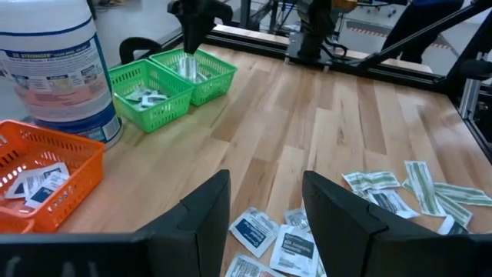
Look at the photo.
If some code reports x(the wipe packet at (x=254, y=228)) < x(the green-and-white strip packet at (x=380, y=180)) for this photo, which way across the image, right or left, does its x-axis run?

right

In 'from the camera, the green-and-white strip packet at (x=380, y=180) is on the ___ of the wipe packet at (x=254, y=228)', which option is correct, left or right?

right

